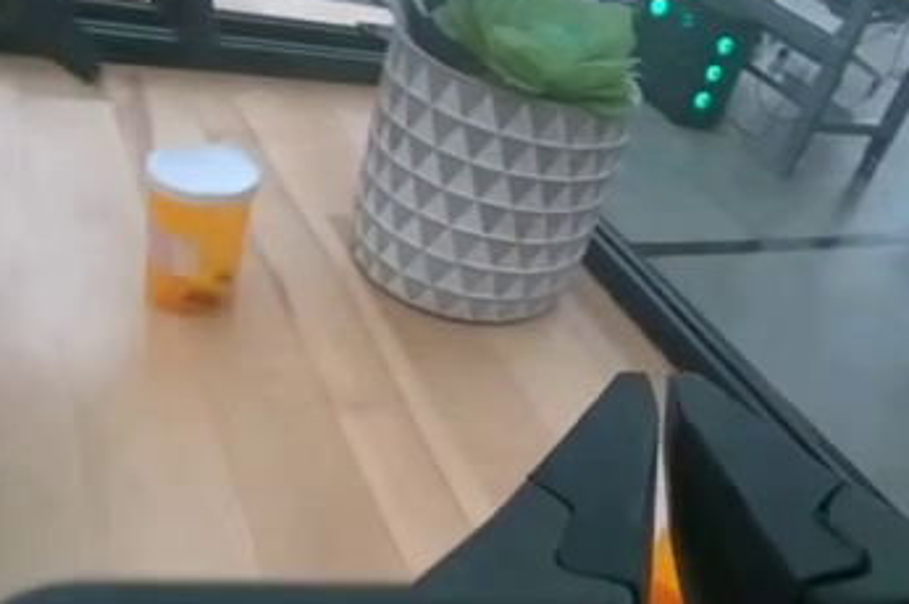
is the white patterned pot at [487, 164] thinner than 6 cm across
No
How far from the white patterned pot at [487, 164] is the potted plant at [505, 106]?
2.9 cm
